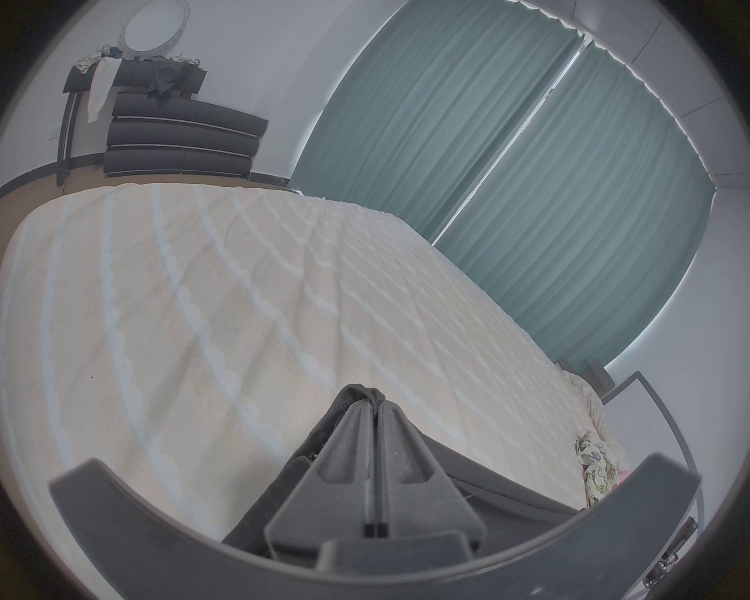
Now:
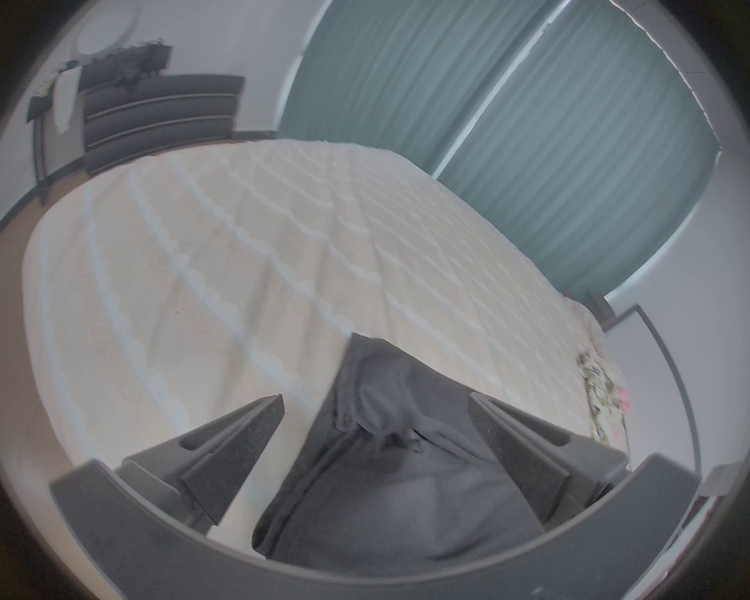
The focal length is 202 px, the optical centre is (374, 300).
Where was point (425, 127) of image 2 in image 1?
[429, 194]
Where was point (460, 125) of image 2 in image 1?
[462, 194]
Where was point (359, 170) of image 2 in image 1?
[351, 233]
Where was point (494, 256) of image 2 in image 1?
[489, 334]
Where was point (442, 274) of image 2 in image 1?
[422, 365]
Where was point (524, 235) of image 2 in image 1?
[521, 305]
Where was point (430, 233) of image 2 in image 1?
[416, 310]
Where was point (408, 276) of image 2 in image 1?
[374, 372]
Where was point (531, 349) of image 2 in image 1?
[523, 450]
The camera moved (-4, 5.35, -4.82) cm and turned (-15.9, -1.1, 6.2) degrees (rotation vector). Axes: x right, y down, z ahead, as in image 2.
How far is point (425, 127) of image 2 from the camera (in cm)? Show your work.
In image 1: (429, 194)
Lens distortion: too large to triangulate
Depth by eye ≈ 112.1 cm
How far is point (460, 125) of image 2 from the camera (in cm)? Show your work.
In image 1: (462, 194)
Lens distortion: too large to triangulate
Depth by eye ≈ 102.5 cm
